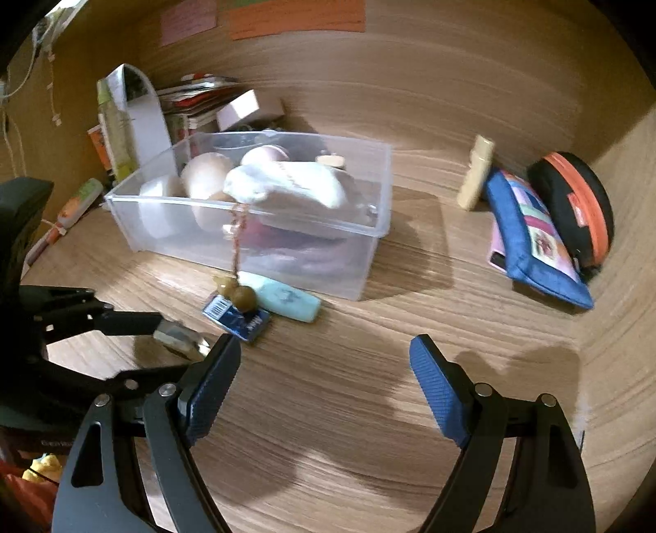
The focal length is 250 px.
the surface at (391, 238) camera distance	24.6cm
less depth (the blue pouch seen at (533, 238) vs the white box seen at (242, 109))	the blue pouch
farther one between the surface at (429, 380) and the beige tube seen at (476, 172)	the beige tube seen at (476, 172)
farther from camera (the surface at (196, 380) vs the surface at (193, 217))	the surface at (193, 217)
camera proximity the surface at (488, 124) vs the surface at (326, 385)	the surface at (326, 385)
